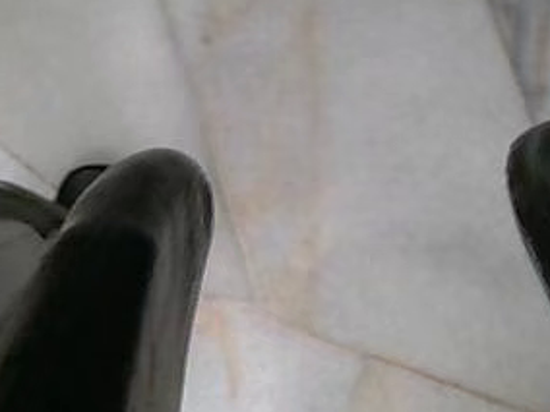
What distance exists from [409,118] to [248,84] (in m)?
0.13

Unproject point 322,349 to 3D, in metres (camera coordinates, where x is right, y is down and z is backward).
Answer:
(0.037, 0.112, -0.628)

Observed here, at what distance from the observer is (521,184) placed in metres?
0.10

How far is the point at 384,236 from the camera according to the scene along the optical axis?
62.1cm

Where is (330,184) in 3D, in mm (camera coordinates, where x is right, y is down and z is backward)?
(42, -17, -612)

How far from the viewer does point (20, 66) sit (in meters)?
0.57

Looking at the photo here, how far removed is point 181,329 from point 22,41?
0.53 meters

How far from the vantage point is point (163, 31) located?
58.3 cm

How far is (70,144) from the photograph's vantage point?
1.914ft

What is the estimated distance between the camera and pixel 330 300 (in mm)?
623

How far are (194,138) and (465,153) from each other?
0.21 metres

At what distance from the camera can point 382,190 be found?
2.022ft

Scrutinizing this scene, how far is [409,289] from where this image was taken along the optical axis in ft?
2.06

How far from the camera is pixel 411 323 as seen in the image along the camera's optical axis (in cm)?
63.2

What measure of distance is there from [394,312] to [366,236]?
0.06 metres

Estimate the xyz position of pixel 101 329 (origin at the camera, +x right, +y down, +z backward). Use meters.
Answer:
(-0.014, 0.010, -0.062)

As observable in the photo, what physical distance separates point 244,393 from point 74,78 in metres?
0.28
